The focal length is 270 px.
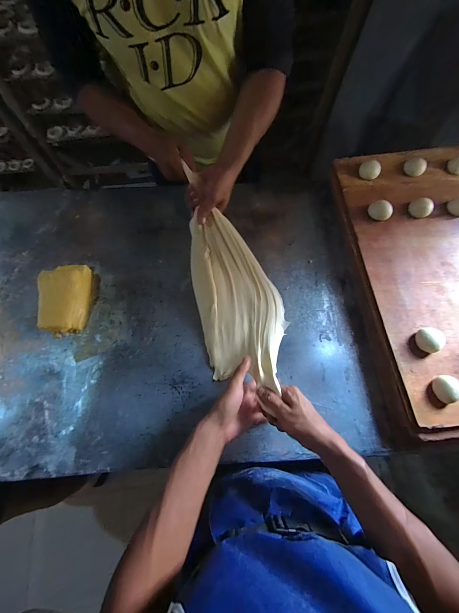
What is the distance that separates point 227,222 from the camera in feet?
1.94

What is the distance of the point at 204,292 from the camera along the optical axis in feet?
1.85

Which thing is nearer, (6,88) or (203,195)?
(203,195)

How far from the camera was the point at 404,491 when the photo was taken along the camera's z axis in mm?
1185

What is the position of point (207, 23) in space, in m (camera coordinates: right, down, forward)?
(-0.039, -0.501, 0.476)

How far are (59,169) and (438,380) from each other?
201.9cm

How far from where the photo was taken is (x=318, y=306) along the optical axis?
576 mm

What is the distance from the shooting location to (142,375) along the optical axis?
526mm

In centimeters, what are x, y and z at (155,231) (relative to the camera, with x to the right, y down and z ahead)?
(-17.8, -17.9, 64.3)

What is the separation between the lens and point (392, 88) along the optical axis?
109.4 cm

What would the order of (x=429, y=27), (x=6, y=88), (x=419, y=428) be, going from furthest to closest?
(x=6, y=88) > (x=429, y=27) > (x=419, y=428)

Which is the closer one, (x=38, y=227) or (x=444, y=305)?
(x=444, y=305)

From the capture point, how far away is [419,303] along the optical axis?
0.53 metres

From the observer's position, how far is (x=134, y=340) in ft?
1.80

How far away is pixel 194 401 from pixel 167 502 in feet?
0.57

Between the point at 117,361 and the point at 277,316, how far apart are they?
33.3 centimetres

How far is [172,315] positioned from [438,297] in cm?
54.1

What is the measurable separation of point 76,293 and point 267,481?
1.656 feet

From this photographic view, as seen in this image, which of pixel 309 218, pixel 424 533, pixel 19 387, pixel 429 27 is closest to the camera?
pixel 424 533

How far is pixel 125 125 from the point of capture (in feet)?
2.02

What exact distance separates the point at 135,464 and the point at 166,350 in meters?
0.21

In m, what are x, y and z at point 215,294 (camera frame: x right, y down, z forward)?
(-0.030, -0.025, 0.558)

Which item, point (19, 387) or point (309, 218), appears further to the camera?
point (309, 218)
